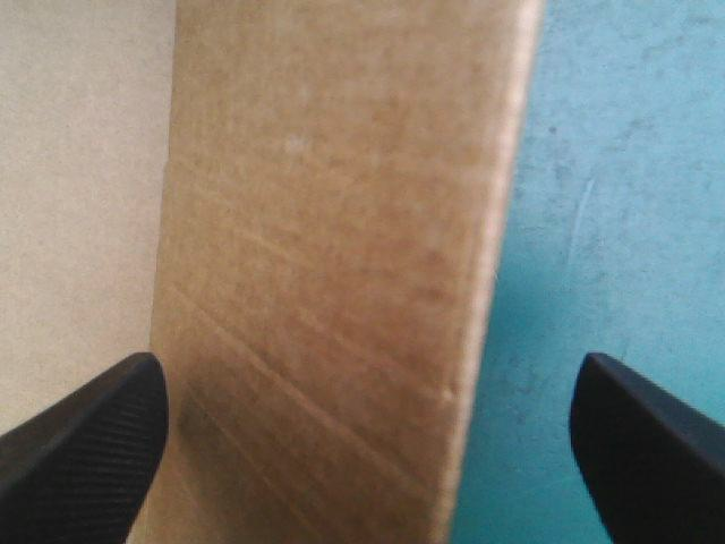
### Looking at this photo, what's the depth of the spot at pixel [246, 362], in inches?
4.1

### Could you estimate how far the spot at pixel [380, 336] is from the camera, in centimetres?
7.3

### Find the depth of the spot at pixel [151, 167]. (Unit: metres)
0.174

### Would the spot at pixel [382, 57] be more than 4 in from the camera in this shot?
Nope.

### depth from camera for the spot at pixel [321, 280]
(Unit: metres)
0.084

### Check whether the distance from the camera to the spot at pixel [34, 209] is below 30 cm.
Yep.

